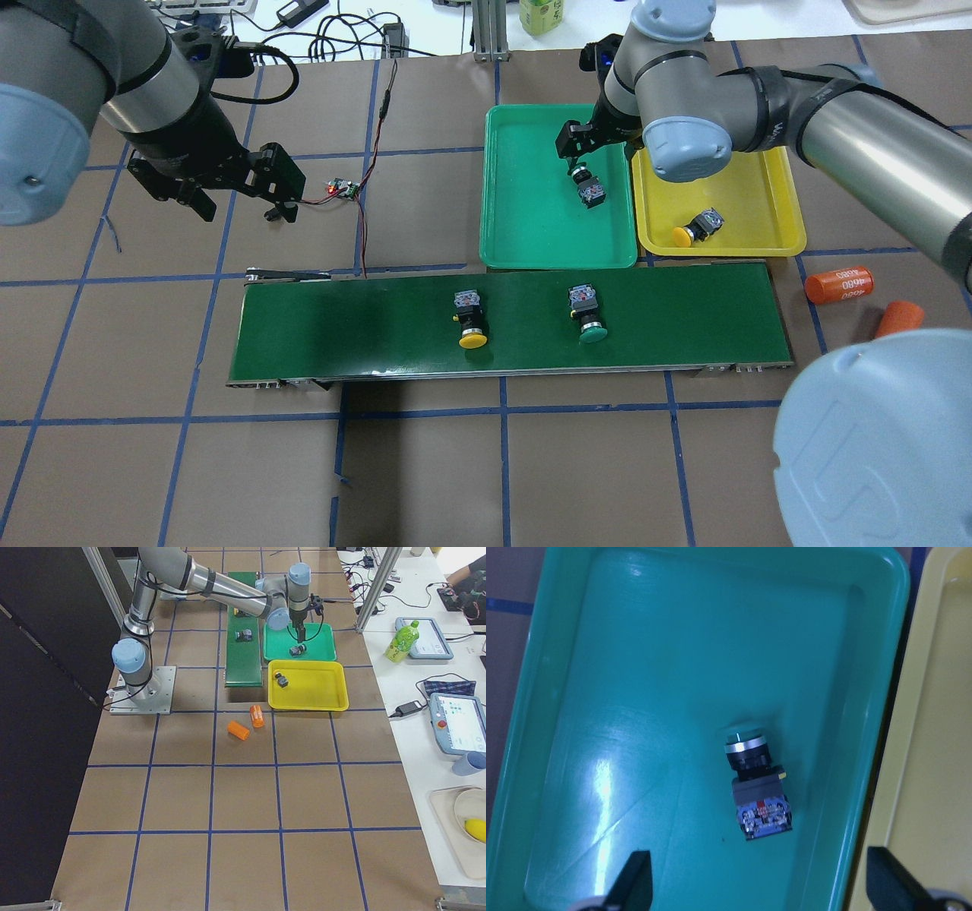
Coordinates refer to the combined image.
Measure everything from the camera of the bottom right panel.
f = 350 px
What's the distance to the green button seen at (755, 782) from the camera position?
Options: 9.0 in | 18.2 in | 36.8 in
9.0 in
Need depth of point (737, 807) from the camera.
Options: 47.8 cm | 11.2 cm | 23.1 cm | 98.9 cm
23.1 cm
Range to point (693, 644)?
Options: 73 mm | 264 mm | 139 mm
264 mm
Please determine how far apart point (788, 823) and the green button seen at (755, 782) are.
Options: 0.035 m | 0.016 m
0.035 m
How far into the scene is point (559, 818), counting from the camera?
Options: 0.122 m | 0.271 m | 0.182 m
0.271 m
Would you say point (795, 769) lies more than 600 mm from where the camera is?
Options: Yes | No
No
